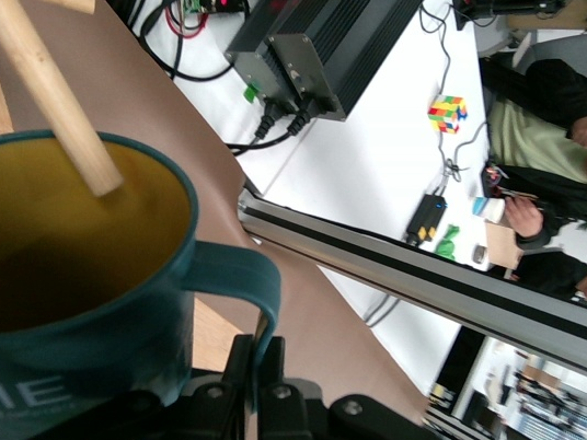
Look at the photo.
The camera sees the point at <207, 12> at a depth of 428 millimeters.
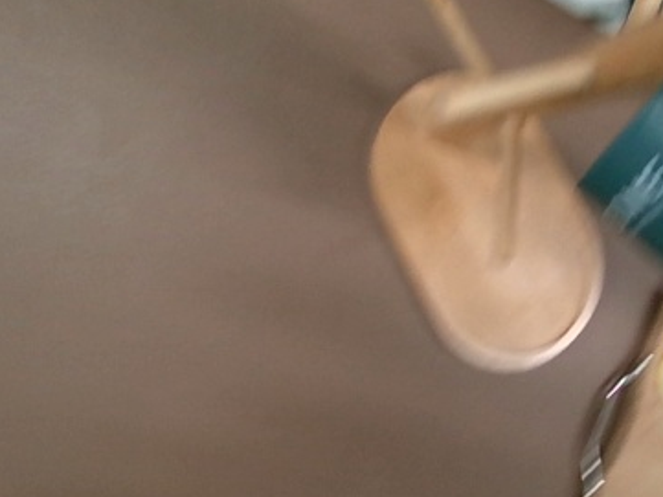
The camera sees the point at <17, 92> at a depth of 461 millimeters.
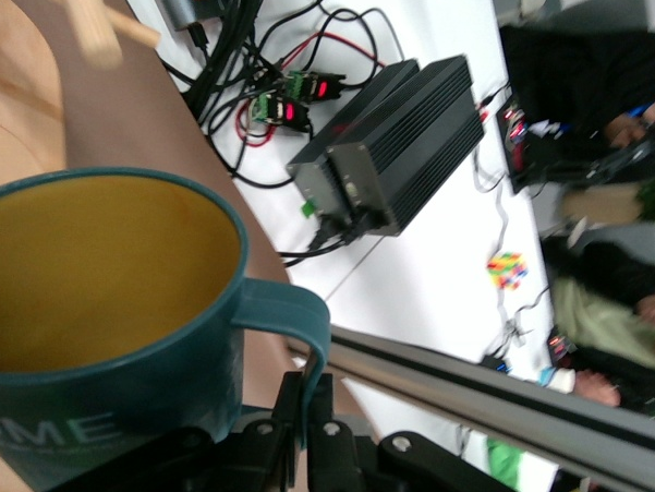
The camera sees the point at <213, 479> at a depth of 92 millimeters.
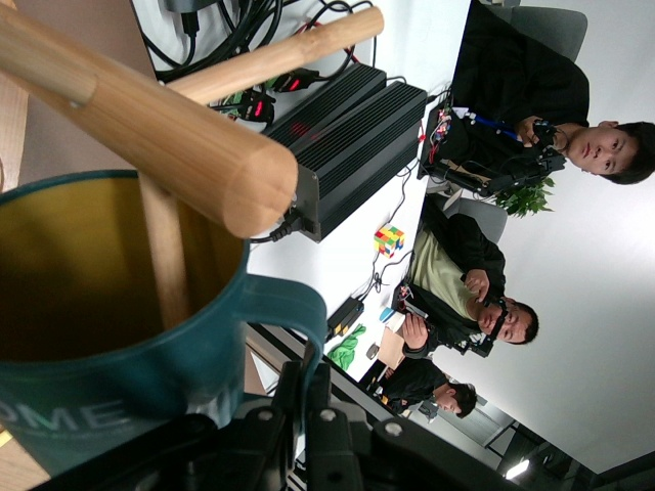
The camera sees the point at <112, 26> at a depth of 314 millimeters.
